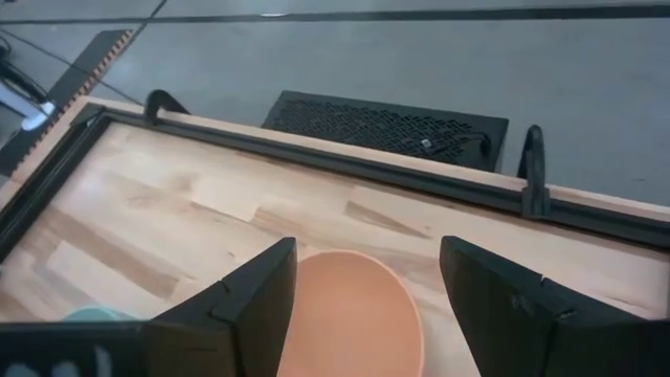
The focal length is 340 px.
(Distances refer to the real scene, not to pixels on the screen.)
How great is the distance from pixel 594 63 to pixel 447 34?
0.637 m

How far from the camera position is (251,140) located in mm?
493

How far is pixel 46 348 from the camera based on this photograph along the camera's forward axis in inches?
1.41

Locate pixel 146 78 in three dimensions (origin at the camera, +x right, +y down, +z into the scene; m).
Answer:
(-1.381, -0.825, 2.461)

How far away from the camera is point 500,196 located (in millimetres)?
341

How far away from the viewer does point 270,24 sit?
7.394 ft

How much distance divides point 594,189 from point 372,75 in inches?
41.55

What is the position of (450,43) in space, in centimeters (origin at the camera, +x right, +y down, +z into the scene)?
(55.1, -70.9, 162.4)

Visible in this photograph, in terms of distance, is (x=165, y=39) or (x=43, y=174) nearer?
(x=43, y=174)

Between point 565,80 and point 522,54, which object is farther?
point 522,54

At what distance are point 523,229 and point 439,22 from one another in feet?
5.556

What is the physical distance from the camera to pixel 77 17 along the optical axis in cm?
353.8

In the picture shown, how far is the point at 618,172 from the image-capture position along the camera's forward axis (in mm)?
1097

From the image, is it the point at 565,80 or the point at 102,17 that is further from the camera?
the point at 102,17

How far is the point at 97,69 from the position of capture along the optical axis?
2795mm

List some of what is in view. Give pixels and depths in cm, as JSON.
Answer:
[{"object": "orange bowl", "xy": [351, 313], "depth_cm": 33.3}]

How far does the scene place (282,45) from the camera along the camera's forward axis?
209.1 cm

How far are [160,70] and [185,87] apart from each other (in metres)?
0.403
